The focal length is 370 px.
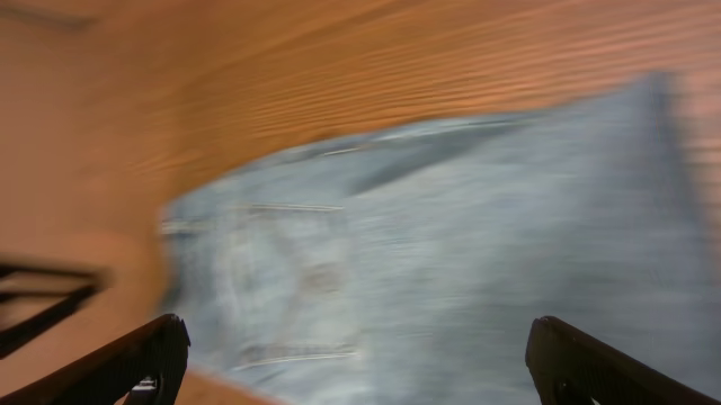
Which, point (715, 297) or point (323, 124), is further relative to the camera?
point (323, 124)

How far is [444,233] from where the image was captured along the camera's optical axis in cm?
24.6

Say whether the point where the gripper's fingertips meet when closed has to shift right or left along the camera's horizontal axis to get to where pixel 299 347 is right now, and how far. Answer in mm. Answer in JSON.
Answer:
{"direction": "left", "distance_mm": 51}

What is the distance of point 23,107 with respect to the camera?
0.649 meters

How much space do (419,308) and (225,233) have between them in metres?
0.199

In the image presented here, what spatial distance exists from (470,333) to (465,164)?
0.357ft

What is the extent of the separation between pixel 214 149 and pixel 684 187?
40.1cm

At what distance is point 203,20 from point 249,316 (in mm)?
348

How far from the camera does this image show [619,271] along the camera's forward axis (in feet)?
0.615

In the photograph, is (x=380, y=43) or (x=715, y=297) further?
(x=380, y=43)

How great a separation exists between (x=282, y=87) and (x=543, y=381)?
1.057 feet

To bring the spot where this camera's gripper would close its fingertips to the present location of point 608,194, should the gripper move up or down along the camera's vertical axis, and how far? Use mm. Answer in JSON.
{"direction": "up", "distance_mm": 38}

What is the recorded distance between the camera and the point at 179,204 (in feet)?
1.245

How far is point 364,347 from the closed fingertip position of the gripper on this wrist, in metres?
0.203

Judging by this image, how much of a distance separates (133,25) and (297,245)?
0.482 m

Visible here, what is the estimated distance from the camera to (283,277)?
0.334 metres

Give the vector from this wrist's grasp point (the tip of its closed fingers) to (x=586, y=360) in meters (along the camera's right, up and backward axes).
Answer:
(0.046, 0.003, 0.023)

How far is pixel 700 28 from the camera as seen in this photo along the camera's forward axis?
17.2 cm

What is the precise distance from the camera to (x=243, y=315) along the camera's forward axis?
1.133ft

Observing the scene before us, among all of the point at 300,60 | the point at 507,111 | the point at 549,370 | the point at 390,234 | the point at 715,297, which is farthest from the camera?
the point at 300,60

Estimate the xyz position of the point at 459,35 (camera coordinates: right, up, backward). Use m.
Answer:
(0.068, 0.111, -0.243)

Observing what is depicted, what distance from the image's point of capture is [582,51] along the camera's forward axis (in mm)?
200

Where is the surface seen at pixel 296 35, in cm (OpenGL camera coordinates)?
(-5.6, 15.3, -33.7)

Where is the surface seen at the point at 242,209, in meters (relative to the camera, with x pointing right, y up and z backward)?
(-0.107, -0.008, -0.341)

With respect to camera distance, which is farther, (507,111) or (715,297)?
(507,111)

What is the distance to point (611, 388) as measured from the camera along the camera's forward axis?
0.214 feet

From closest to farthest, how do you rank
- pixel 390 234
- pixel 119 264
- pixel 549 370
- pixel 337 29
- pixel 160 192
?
pixel 549 370
pixel 390 234
pixel 337 29
pixel 160 192
pixel 119 264
